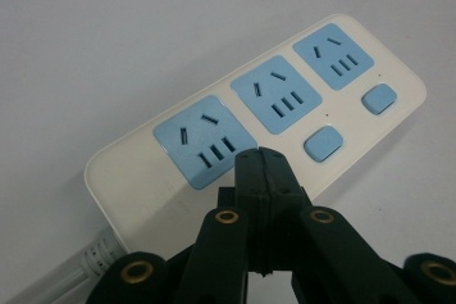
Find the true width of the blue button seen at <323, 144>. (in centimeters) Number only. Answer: 1.2
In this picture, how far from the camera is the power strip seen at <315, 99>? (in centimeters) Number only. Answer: 13.7
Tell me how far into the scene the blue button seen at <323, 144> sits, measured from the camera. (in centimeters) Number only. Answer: 12.8
